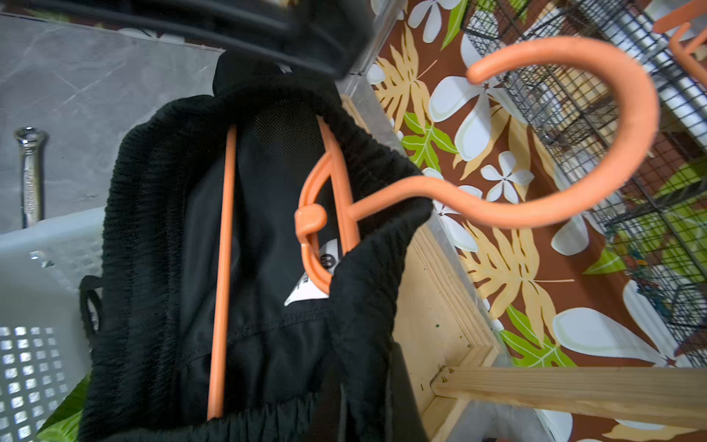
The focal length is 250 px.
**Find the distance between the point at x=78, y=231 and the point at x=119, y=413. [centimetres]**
Roughly 17.7 cm.

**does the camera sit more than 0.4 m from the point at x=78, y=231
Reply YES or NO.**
NO.

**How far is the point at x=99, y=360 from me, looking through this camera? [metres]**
Roughly 0.111 m.

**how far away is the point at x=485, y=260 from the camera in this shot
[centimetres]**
Roughly 56.1 cm.

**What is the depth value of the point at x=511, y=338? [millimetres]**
Roughly 544 mm.

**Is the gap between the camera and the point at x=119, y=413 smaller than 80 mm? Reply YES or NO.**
NO.

